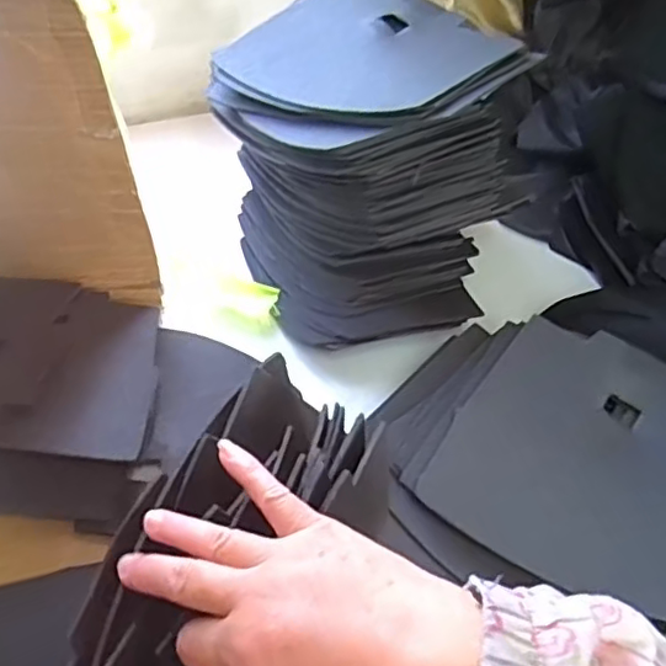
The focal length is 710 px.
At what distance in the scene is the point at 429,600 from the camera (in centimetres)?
29.4

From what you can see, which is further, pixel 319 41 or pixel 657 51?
pixel 657 51

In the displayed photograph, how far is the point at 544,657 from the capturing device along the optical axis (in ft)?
0.88

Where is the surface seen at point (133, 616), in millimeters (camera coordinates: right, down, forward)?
(-98, 138, 351)

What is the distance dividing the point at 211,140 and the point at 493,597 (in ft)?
2.27

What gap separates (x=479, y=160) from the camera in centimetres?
61.4

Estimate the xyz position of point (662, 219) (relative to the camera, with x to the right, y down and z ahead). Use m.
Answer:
(0.320, -0.111, 0.696)

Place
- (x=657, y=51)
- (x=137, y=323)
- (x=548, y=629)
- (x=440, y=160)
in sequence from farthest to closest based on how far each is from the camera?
(x=657, y=51) > (x=137, y=323) > (x=440, y=160) > (x=548, y=629)

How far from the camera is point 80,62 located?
0.51 meters

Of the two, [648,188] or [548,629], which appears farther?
[648,188]

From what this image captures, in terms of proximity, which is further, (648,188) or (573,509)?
(648,188)

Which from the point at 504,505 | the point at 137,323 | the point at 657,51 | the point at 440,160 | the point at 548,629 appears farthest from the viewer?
the point at 657,51

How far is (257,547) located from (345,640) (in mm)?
58

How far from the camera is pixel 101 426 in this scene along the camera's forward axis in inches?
22.32

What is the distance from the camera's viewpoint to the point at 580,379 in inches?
22.18

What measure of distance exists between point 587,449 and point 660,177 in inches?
12.63

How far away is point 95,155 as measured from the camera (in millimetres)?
570

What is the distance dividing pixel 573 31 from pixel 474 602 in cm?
78.1

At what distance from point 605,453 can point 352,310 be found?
254 mm

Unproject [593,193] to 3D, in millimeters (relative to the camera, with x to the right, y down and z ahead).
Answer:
(275, -148, 753)

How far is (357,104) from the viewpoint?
567 millimetres

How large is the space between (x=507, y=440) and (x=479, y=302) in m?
0.17

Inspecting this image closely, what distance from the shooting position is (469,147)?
1.967 ft
